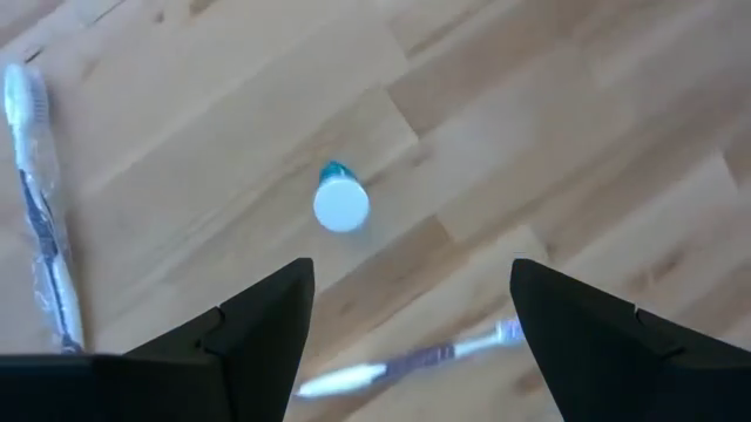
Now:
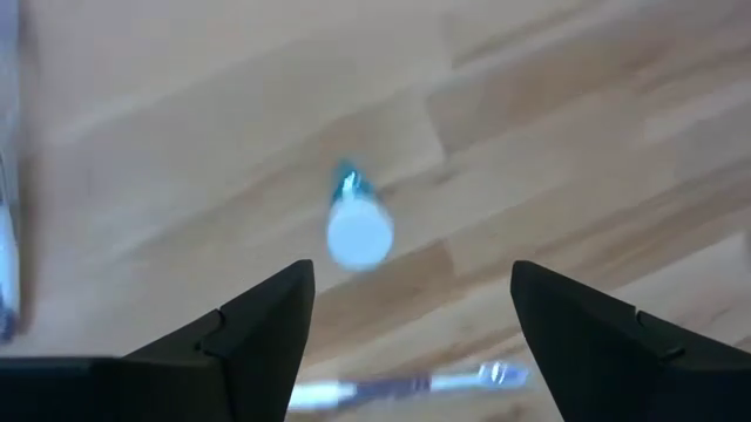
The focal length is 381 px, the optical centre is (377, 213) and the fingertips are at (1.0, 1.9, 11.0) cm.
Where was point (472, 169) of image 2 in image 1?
[444, 146]
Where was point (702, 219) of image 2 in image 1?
[676, 149]
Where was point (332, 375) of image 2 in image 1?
[362, 355]
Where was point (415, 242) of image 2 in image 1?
[409, 222]
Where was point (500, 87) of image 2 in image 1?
[452, 68]
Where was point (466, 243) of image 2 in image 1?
[456, 214]
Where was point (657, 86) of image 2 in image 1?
[592, 39]
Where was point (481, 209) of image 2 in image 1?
[462, 180]
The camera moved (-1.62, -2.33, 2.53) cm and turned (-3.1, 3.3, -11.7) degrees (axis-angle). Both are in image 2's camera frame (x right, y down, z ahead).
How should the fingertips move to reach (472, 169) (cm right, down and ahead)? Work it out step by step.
In image 1: (444, 146)
Lens distortion: small
Without the rotation = (444, 146) rotated by (3.1, -3.3, 11.7) degrees = (437, 138)
Shift in x = 437 - 472 = -35 px
Pixels from centre = 437 - 377 = 60 px
Depth = (focal length * move right - pixels from centre * move ahead) / shift = (381 * (-1.62) - 60 * 2.53) / (-35) = (-617.22 - 151.8) / (-35) = -769.02 / (-35) = 22.0 cm
Right of the camera = (x - centre x) * depth / focal length = (472 - 377) * 22.0 / 381 = 5.5 cm
Down from the camera = (y - centre y) * depth / focal length = (169 - 213) * 22.0 / 381 = -2.5 cm
From the fingertips = (right, down, depth) - fingertips = (5.5, -2.5, 22.0) - (1.0, 1.9, 11.0) = (4.5, -4.4, 11.0) cm
Between the fingers? no
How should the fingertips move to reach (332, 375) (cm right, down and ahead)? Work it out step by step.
In image 1: (362, 355)
Lens distortion: small
Without the rotation = (362, 355) rotated by (3.1, -3.3, 11.7) degrees = (314, 325)
Shift in y = 325 - 375 = -50 px
Pixels from centre = 325 - 213 = 112 px
Depth = (focal length * move down - pixels from centre * move ahead) / shift = (381 * (-2.33) - 112 * 2.53) / (-50) = (-887.73 - 283.36) / (-50) = -1171.09 / (-50) = 23.4 cm
Right of the camera = (x - centre x) * depth / focal length = (332 - 377) * 23.4 / 381 = -2.8 cm
Down from the camera = (y - centre y) * depth / focal length = (375 - 213) * 23.4 / 381 = 9.9 cm
From the fingertips = (right, down, depth) - fingertips = (-2.8, 9.9, 23.4) - (1.0, 1.9, 11.0) = (-3.8, 8.0, 12.4) cm
Between the fingers? no
